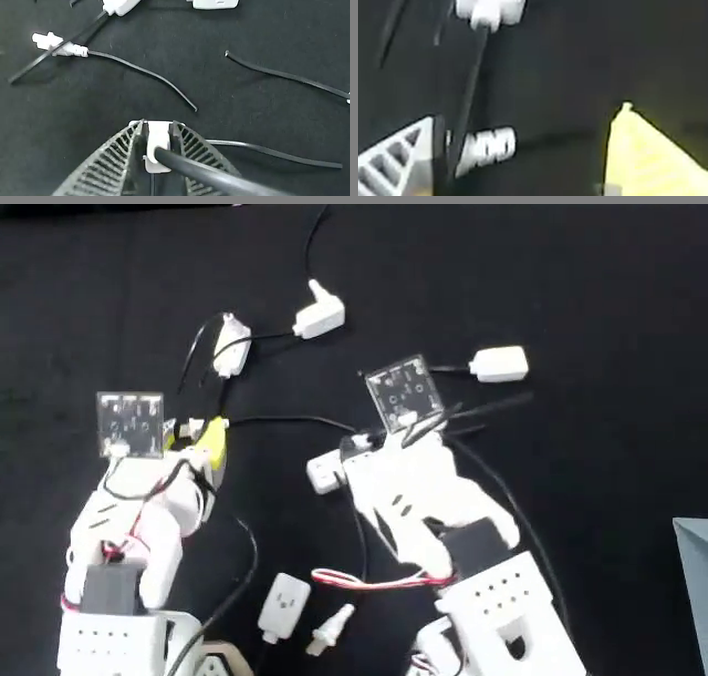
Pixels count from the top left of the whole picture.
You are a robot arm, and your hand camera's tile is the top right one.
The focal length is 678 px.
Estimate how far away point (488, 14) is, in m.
0.272
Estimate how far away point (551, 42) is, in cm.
27.5
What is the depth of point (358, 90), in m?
0.260
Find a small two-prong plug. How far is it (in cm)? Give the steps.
Position in the image: (484, 145)
Edge pixels: (459, 158), (515, 137)
Apparent span = √((515 − 459)² + (158 − 137)²) = 60 px
Actual span ≈ 2.2 cm
Distance = focal length × actual span ÷ apparent span = 678 × 2.2 ÷ 60 = 24.9 cm
